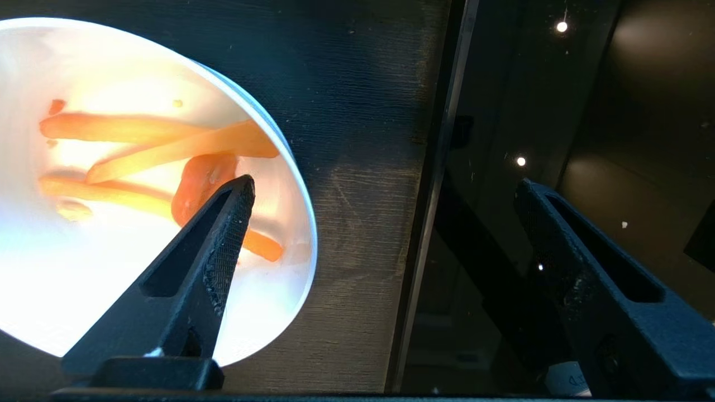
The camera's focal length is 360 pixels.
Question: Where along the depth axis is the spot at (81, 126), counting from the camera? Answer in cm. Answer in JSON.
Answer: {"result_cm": 12.8}

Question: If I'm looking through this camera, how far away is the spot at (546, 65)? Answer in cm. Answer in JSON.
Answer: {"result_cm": 13.7}

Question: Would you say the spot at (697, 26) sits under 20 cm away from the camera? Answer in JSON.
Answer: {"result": true}

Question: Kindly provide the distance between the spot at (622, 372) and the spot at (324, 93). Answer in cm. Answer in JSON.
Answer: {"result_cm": 11.7}

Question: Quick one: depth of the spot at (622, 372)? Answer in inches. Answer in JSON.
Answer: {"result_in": 2.9}

